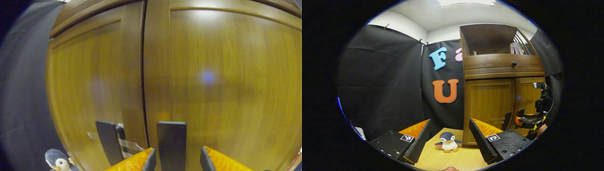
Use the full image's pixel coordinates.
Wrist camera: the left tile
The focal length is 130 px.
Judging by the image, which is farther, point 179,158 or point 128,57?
point 128,57

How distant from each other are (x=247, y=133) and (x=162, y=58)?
0.150 metres

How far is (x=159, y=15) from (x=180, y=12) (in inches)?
1.07

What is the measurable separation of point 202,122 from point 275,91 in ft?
0.343

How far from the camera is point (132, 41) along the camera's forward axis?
0.149 metres

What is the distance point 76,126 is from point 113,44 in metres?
0.188

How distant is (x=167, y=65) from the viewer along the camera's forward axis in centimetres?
13.7

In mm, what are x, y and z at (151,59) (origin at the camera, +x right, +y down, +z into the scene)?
(0, -34, 142)

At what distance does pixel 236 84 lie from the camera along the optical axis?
11.2cm

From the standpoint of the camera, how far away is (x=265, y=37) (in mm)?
91

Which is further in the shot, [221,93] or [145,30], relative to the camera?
[145,30]

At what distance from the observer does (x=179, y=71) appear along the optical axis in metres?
0.133

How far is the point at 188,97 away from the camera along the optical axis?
0.132 m

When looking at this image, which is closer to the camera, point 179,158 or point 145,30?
point 179,158

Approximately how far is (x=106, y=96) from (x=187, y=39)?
0.134 m

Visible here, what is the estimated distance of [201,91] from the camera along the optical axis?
4.97 inches

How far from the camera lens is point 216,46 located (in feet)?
0.383

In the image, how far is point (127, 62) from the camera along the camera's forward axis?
5.99 inches

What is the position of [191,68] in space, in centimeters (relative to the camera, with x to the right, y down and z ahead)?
(4.3, -2.2, 12.8)

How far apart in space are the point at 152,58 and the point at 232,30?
10.1cm

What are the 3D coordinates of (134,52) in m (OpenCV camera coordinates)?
(-0.022, -0.046, 0.149)
